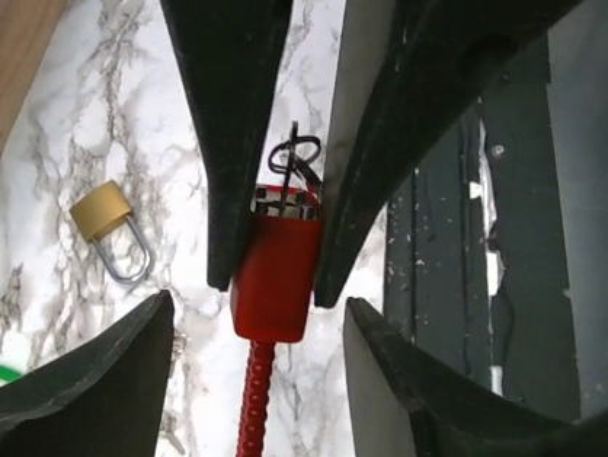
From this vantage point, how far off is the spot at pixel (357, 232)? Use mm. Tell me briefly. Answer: Estimated at 114 mm.
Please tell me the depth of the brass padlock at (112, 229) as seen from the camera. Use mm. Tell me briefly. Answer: The depth is 575 mm.
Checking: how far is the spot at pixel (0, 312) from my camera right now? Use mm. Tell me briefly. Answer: Looks like 568 mm.
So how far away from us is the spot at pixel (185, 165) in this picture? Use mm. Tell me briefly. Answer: 589 mm from the camera.
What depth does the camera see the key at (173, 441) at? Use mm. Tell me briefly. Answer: It's 483 mm away.
